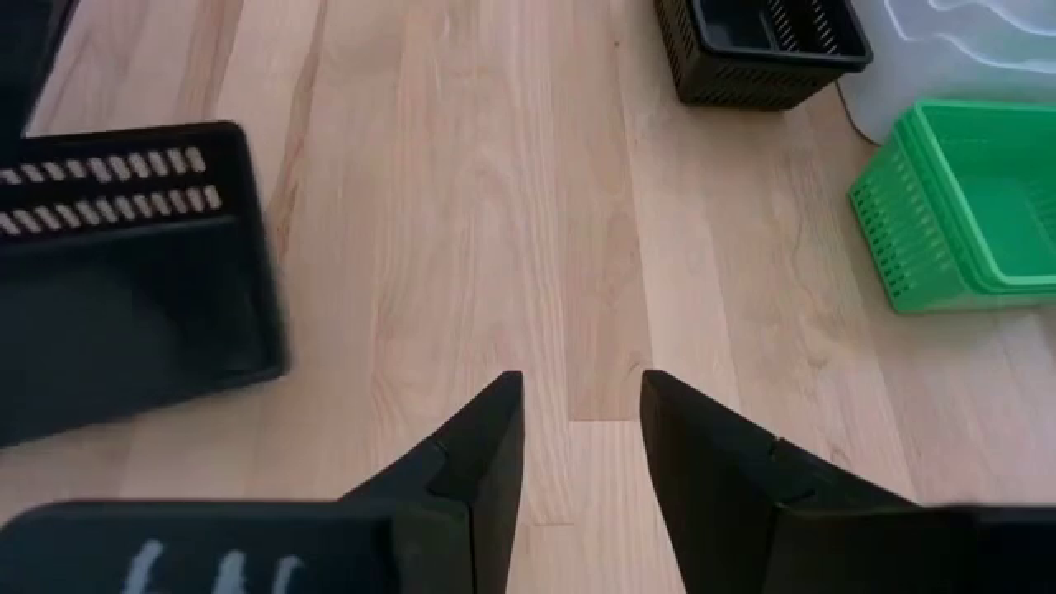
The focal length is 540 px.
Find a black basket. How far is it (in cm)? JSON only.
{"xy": [141, 322], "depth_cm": 22.8}
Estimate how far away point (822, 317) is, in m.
0.302
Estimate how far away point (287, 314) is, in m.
0.245
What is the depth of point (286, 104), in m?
0.288
